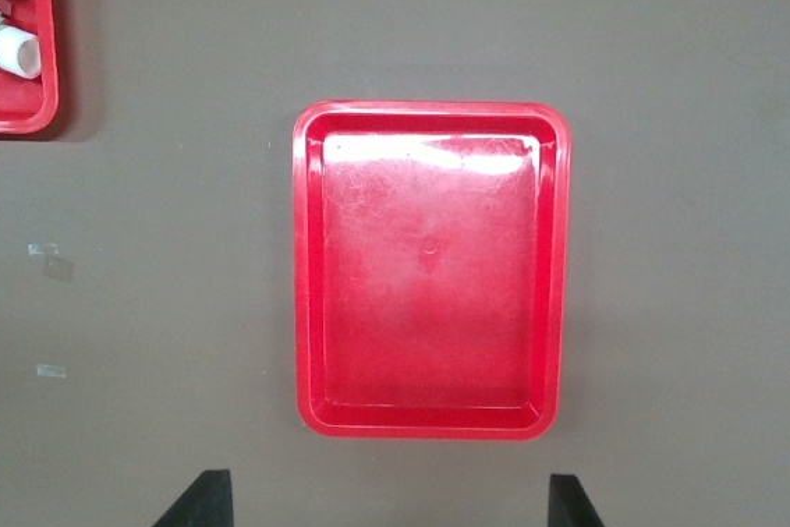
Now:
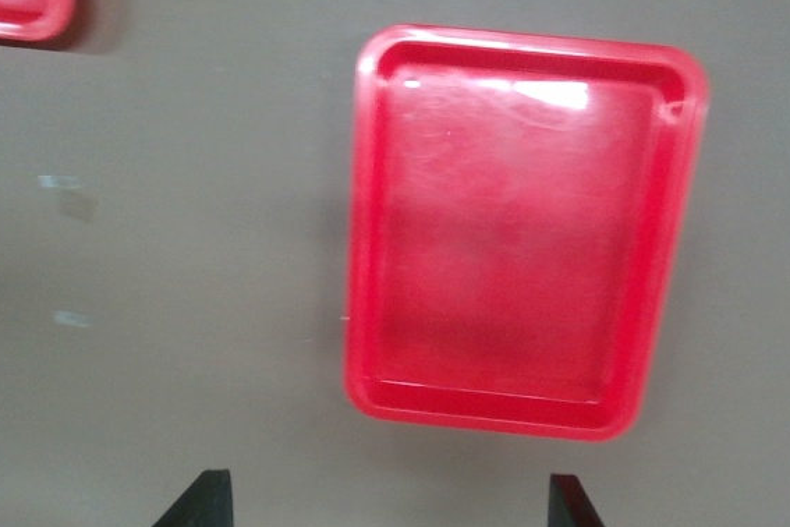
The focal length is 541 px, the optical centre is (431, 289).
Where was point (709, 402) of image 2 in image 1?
[621, 399]
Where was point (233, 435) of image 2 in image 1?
[200, 468]
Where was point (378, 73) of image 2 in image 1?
[309, 140]
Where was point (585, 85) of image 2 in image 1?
[476, 139]
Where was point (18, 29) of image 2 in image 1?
[13, 126]
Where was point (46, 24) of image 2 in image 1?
[36, 120]
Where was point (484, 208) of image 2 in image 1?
[406, 244]
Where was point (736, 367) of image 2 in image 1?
[638, 365]
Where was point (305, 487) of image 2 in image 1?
[269, 513]
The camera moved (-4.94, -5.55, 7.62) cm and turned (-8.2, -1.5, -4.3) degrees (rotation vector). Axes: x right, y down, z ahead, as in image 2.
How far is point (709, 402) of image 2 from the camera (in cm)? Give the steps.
Match in image 1: (621, 399)
Lens distortion: small
Corrected for the turn = (621, 399) rotated by (8.2, 1.5, 4.3) degrees = (627, 335)
Parallax in x = 627 - 709 = -82 px
Pixels from centre = 627 - 431 = 196 px
Depth = (focal length * move right - pixels from centre * move ahead) / parallax = (541 * (-4.94) - 196 * 7.62) / (-82) = (-2672.54 - 1493.52) / (-82) = -4166.06 / (-82) = 50.8 cm
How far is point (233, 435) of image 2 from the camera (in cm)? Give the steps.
Match in image 1: (200, 468)
Lens distortion: small
Corrected for the turn = (200, 468) rotated by (8.2, 1.5, 4.3) degrees = (215, 368)
Parallax in y = 368 - 435 = -67 px
Pixels from centre = 368 - 289 = 79 px
Depth = (focal length * move down - pixels from centre * move ahead) / parallax = (541 * (-5.55) - 79 * 7.62) / (-67) = (-3002.55 - 601.98) / (-67) = -3604.53 / (-67) = 53.8 cm
